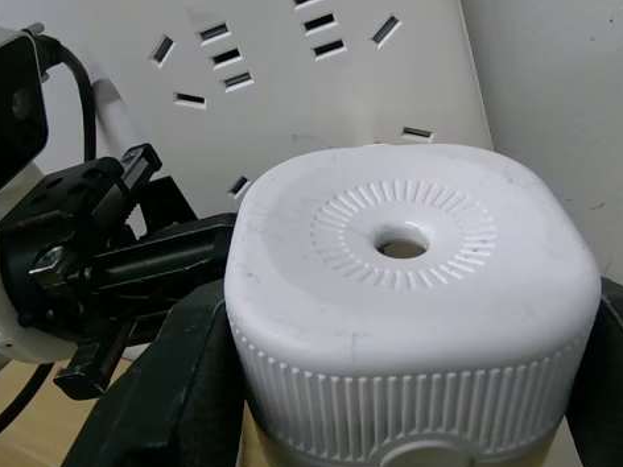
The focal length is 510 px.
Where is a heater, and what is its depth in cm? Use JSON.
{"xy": [408, 311], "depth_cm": 6.7}
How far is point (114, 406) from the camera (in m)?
0.06
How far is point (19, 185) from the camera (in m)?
0.16
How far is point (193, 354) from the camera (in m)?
0.07
